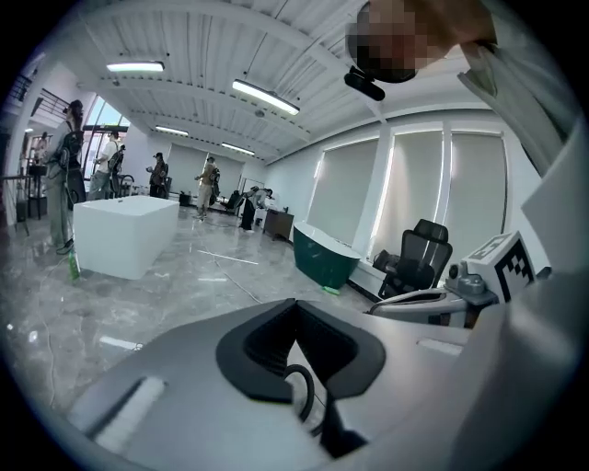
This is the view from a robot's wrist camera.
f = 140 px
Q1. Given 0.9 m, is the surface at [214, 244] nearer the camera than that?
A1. no

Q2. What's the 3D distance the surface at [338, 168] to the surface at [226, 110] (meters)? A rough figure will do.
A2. 3.10

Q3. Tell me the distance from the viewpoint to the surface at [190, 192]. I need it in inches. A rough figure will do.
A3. 182

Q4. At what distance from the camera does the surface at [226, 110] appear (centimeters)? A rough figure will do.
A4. 257

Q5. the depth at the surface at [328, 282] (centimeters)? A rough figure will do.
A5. 176

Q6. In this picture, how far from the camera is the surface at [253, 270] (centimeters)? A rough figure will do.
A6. 170

